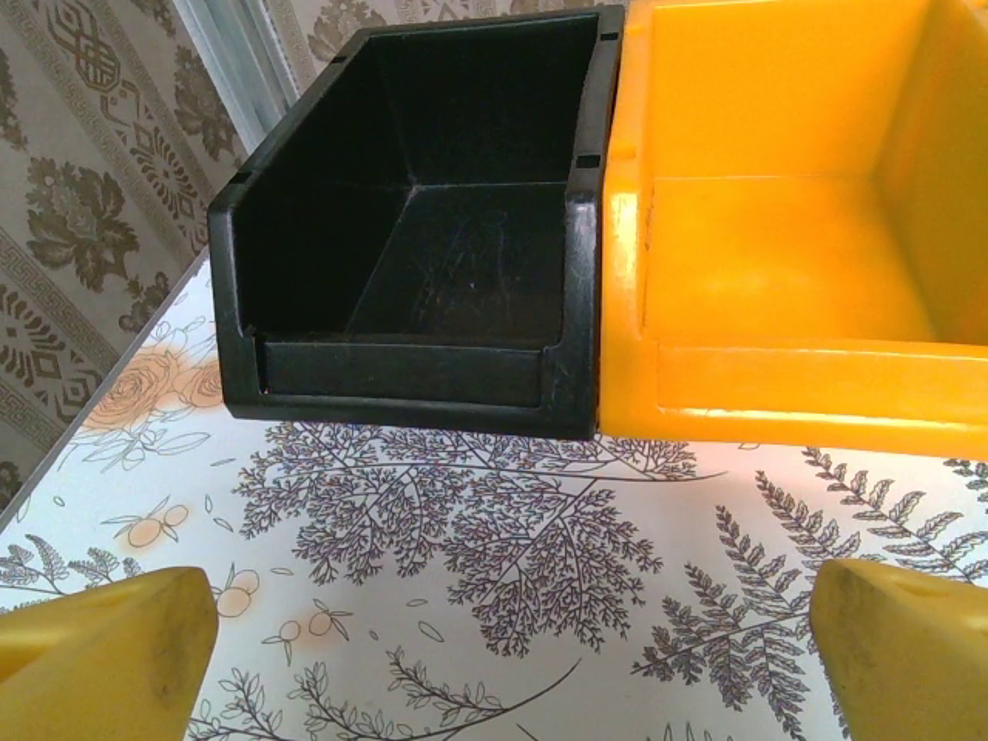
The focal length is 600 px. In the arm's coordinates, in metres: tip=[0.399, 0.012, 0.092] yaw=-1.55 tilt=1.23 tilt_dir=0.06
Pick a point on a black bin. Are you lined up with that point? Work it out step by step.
Black bin: pixel (406, 238)
Spot straight below the gripper: (551, 724)
Offset right in the image: about -0.056 m
Offset up in the image: about 0.210 m
Image right, in the arm's axes = (cos(yaw), sin(yaw)) = (cos(-1.55), sin(-1.55)) = (0.021, -1.000)
Image up, in the arm's axes = (-sin(yaw), cos(yaw)) = (1.000, 0.021)
Move = offset right * image right + offset up * image up = -0.056 * (0.021, -1.000) + 0.210 * (1.000, 0.021) = (0.209, 0.060) m
Goal = tip + move = (0.399, 0.012) + (0.209, 0.060) = (0.608, 0.072) m
Length of the move = sqrt(0.209^2 + 0.060^2) = 0.217 m
Lined up (within 0.02 m)? 0.217 >= 0.02, so no
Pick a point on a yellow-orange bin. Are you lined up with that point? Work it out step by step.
Yellow-orange bin: pixel (797, 181)
Spot straight below the gripper: (551, 724)
Offset right in the image: about 0.127 m
Offset up in the image: about 0.211 m
Image right, in the arm's axes = (cos(yaw), sin(yaw)) = (cos(-1.55), sin(-1.55)) = (0.021, -1.000)
Image up, in the arm's axes = (-sin(yaw), cos(yaw)) = (1.000, 0.021)
Move = offset right * image right + offset up * image up = 0.127 * (0.021, -1.000) + 0.211 * (1.000, 0.021) = (0.214, -0.123) m
Goal = tip + move = (0.399, 0.012) + (0.214, -0.123) = (0.613, -0.111) m
Length of the move = sqrt(0.214^2 + (-0.123)^2) = 0.247 m
Lined up (within 0.02 m)? 0.247 >= 0.02, so no
